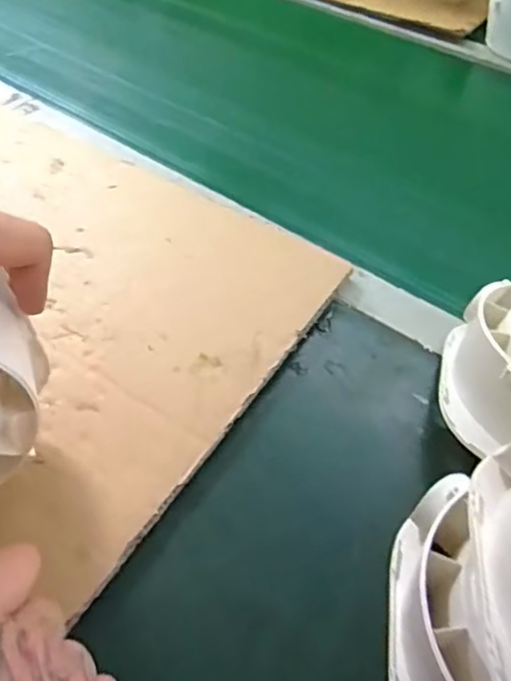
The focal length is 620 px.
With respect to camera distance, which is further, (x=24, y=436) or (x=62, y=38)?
(x=62, y=38)

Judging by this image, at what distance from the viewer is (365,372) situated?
405 mm

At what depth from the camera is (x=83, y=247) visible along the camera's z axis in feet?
1.512

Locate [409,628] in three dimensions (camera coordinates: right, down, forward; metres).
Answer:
(0.072, 0.133, 0.304)

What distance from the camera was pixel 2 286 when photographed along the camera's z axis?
292mm

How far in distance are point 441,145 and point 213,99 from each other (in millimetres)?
237

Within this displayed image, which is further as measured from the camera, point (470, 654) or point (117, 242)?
point (117, 242)

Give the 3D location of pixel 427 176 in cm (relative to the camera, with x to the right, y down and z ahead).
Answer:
(16.3, -15.5, 57.1)

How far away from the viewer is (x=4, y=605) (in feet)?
0.801

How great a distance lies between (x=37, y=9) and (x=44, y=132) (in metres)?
0.339

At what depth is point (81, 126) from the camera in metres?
0.578

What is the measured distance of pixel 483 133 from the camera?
60.8cm

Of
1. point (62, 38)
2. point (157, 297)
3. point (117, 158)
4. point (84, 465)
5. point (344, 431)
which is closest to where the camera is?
point (84, 465)

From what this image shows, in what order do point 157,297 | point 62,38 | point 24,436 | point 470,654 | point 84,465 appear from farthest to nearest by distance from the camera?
point 62,38, point 157,297, point 84,465, point 24,436, point 470,654

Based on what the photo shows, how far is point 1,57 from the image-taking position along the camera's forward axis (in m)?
0.685

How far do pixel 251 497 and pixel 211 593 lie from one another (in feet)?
0.173

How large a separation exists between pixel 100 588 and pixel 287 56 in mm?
587

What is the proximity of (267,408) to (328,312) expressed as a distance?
3.47 inches

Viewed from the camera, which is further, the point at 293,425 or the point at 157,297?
the point at 157,297

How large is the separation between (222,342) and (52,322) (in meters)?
0.114

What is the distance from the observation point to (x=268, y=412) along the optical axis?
0.386 m

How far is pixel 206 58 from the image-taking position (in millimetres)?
688

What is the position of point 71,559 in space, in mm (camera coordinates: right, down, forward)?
(-88, 104, 311)
